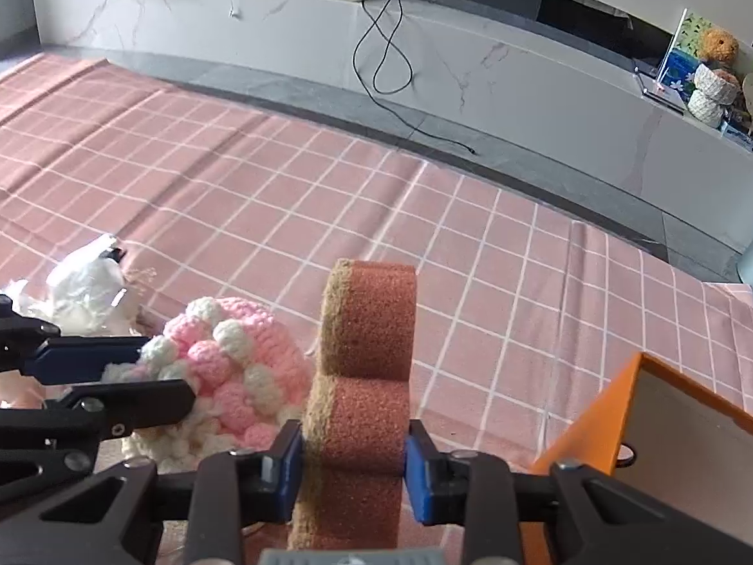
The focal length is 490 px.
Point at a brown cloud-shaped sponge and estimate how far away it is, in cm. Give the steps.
Position in the image: (365, 347)
Edges: (307, 401), (408, 413)
Apparent size = sqrt((408 - 307)**2 + (413 - 401)**2) = 102 px
True size ~ 3.0 cm
Depth = focal length * true size / apparent size = 490 * 3.0 / 102 = 14.4 cm
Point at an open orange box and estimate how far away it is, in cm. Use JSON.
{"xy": [703, 464], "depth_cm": 18.6}
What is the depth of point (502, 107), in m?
1.277
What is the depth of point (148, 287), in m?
0.321
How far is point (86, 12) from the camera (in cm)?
157.2
